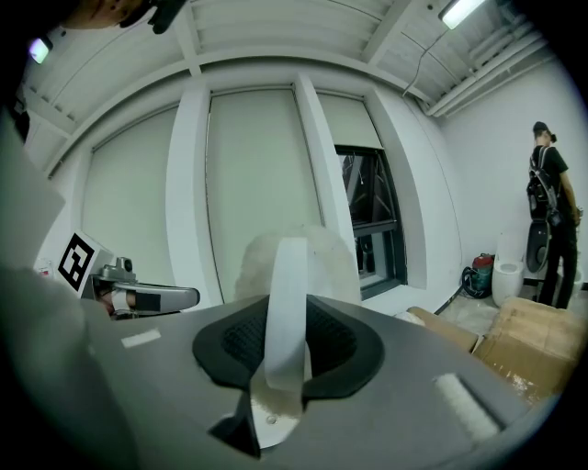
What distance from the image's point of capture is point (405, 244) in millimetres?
1156

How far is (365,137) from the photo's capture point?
1153 millimetres

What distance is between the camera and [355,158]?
4.258ft

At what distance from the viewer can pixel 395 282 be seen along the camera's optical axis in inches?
48.20

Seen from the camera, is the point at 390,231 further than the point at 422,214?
Yes

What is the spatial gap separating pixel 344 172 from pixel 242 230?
1.099 metres

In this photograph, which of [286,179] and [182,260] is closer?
[182,260]

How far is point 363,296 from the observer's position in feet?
3.766

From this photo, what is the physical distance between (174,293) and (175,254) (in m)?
0.798

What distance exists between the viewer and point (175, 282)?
66.9cm

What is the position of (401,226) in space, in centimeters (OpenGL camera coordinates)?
(106.0, 4.6, -117.6)

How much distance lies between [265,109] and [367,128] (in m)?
1.048

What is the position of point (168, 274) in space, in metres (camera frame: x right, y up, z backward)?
(-0.911, -0.321, -0.778)

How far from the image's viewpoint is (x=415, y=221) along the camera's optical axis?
1.018 meters

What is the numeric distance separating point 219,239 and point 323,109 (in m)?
1.502

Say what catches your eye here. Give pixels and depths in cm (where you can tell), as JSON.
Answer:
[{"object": "person", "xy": [561, 240]}, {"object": "flat white handle", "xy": [286, 304], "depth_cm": 8.2}]

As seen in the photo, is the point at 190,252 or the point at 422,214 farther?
the point at 422,214

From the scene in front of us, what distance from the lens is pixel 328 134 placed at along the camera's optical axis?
83.9 centimetres
